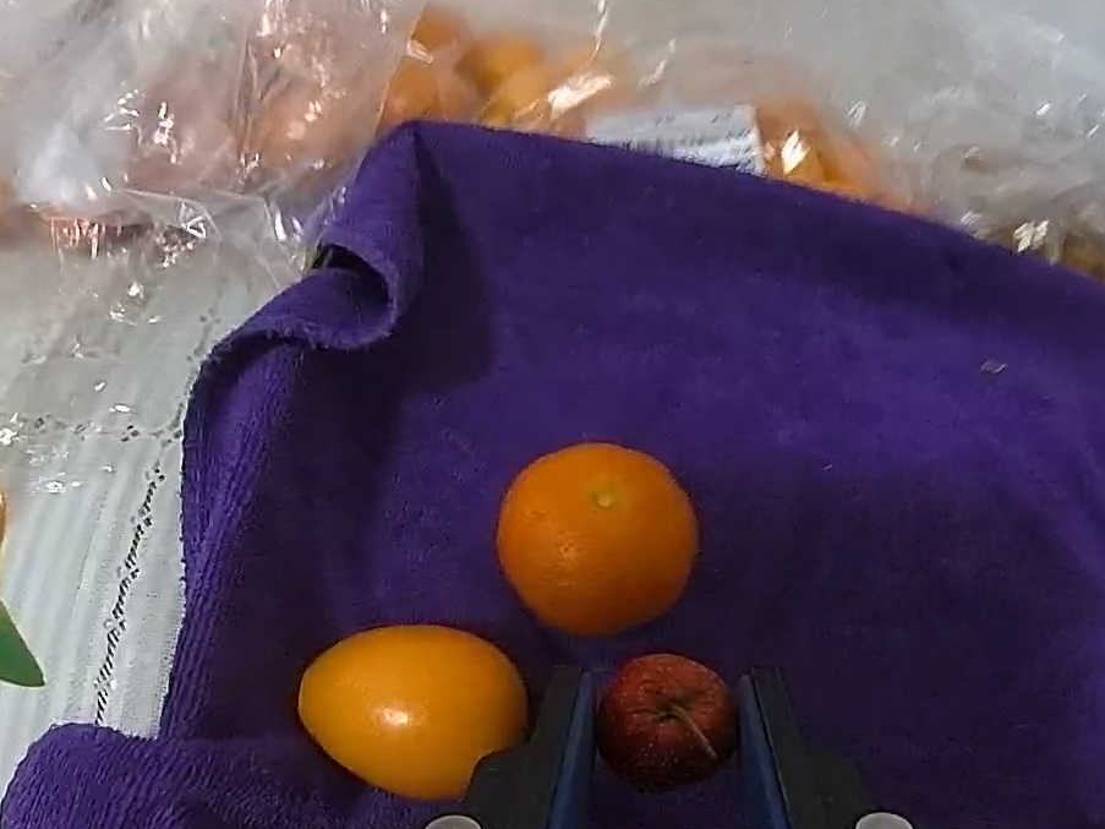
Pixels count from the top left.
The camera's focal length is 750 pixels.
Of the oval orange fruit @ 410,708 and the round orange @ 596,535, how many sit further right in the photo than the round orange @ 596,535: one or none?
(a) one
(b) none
(b)
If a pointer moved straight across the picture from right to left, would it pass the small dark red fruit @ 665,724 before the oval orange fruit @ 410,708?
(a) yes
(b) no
(a)
